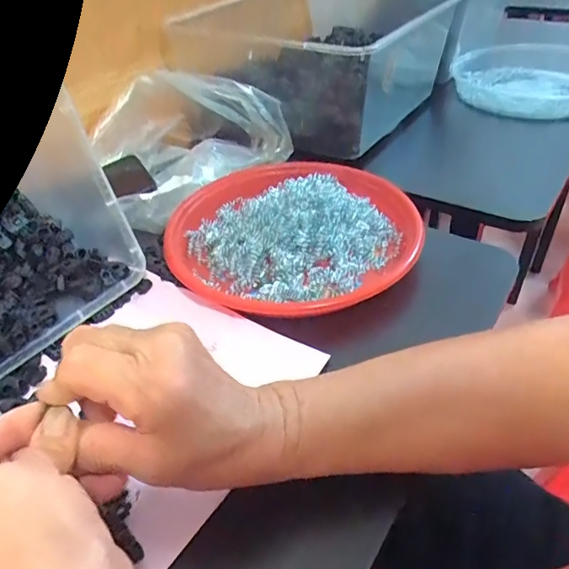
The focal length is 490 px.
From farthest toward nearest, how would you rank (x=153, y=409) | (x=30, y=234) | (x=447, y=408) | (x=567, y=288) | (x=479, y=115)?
(x=567, y=288) > (x=479, y=115) > (x=30, y=234) > (x=447, y=408) > (x=153, y=409)

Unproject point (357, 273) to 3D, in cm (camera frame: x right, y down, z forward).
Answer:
(6.5, -1.0, 43.5)

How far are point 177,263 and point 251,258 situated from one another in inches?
2.58

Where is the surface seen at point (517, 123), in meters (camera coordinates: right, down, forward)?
(0.337, -0.233, 0.706)

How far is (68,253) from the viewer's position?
0.44 m

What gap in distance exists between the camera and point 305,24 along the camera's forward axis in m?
0.81

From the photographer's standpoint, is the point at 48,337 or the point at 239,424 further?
the point at 48,337

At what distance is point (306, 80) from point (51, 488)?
0.54 meters

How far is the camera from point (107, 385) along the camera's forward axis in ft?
0.72

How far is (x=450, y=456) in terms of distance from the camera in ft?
0.92

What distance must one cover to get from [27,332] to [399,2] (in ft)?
2.29

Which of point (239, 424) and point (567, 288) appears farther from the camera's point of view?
point (567, 288)

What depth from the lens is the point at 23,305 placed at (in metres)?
0.39

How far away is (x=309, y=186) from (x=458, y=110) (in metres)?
0.40

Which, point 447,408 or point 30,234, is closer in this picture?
point 447,408

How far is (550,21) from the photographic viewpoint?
1073mm

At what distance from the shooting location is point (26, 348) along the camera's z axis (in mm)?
368

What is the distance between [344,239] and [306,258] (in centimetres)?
4.2

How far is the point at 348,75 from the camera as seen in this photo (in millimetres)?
573

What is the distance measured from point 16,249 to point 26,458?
28.8cm

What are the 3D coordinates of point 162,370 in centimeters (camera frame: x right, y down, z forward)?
(-5.5, 3.8, 21.7)

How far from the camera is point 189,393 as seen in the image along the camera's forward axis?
0.724 ft

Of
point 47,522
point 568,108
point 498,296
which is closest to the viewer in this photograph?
point 47,522
